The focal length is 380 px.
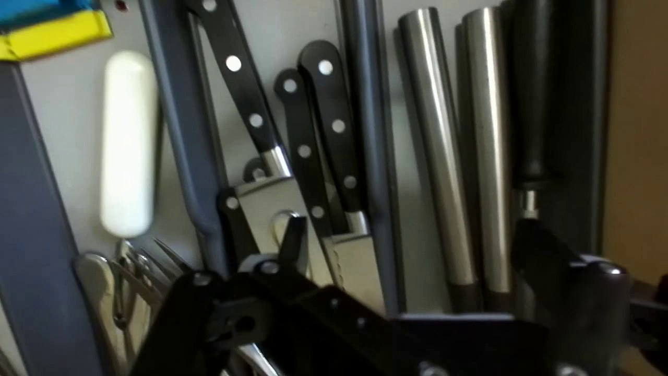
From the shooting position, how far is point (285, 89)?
22.1 cm

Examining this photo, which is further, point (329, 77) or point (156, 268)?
point (156, 268)

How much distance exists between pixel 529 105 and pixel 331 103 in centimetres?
10.7

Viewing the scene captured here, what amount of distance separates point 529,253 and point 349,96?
0.128 metres

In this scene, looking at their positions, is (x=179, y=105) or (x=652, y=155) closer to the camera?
(x=652, y=155)

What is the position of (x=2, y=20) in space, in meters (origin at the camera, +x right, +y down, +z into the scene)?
(-0.180, -0.091, 0.207)

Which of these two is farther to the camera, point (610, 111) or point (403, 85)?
point (403, 85)

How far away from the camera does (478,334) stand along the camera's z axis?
0.090 metres

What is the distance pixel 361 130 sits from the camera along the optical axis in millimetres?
209

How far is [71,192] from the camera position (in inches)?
9.81

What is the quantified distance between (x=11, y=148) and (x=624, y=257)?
345mm

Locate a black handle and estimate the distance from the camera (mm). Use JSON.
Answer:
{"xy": [535, 89], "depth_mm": 204}

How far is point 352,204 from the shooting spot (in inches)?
9.02

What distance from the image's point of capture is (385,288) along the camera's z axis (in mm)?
252

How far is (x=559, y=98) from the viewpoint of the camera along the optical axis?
20.4 centimetres

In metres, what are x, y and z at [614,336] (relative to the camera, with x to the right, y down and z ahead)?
(0.059, 0.031, 0.082)

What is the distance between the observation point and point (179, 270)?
0.838ft

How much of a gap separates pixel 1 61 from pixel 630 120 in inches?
13.32
